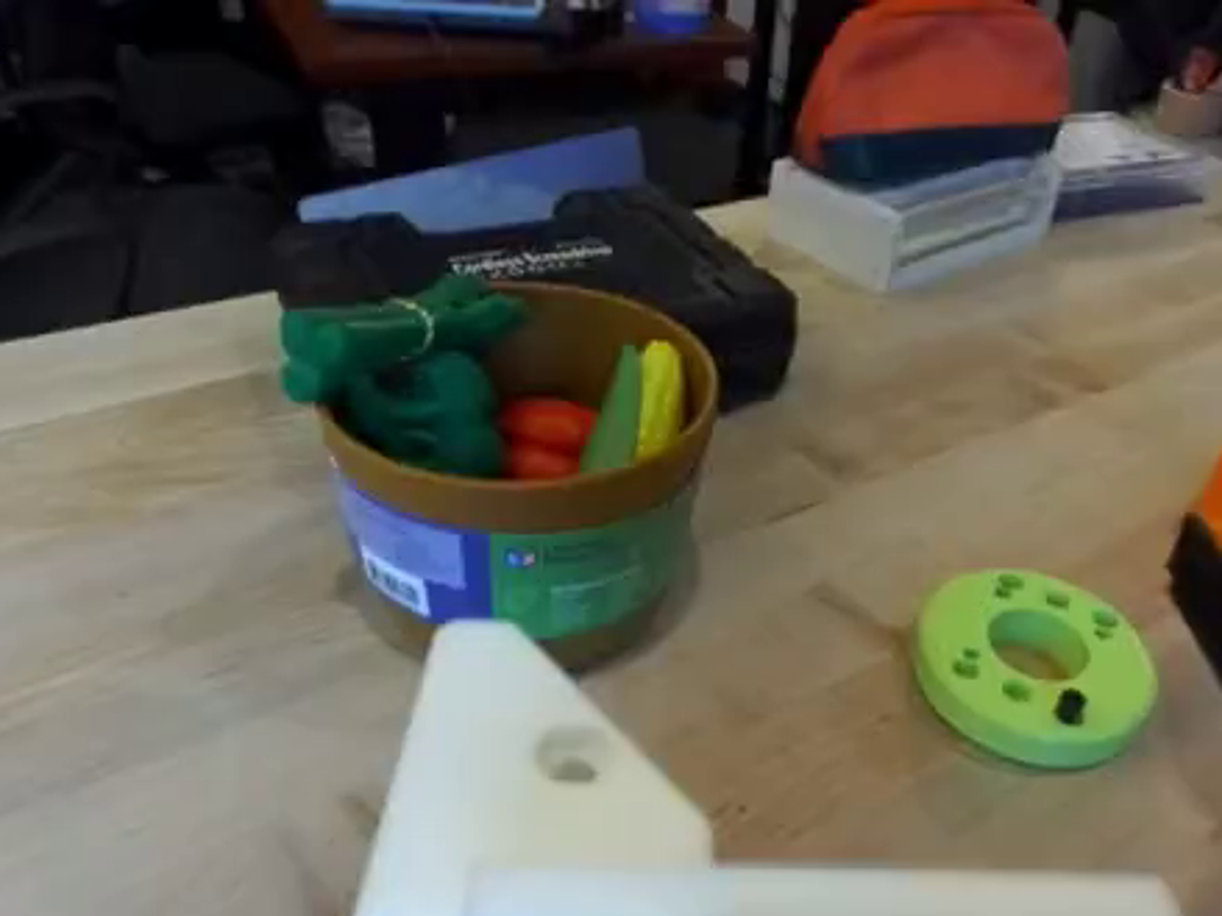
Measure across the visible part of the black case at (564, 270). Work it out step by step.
Physical size ≈ 24.2 cm
Opposite edges: (347, 220), (794, 323)
Size in the image = √((794 - 347)² + (323 - 220)²) = 459 px
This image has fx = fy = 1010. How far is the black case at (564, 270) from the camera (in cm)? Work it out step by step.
Depth = focal length · physical size / size in the image = 1010 · 24.2 / 459 = 53.3 cm
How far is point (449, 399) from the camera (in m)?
0.361
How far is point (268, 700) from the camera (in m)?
0.360
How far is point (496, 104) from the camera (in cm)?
168.9
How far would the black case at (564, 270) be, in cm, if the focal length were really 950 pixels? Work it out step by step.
Depth = focal length · physical size / size in the image = 950 · 24.2 / 459 = 50.1 cm
